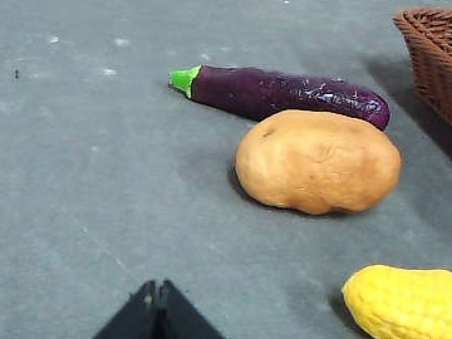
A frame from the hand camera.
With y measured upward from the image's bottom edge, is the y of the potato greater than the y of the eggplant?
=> no
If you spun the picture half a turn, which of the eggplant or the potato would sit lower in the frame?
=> the eggplant
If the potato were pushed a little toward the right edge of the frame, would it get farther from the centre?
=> yes
